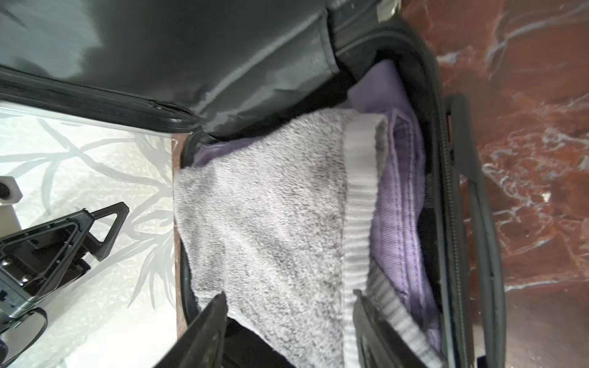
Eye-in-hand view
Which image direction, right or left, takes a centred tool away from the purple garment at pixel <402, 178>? left
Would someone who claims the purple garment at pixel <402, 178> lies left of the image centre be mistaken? yes
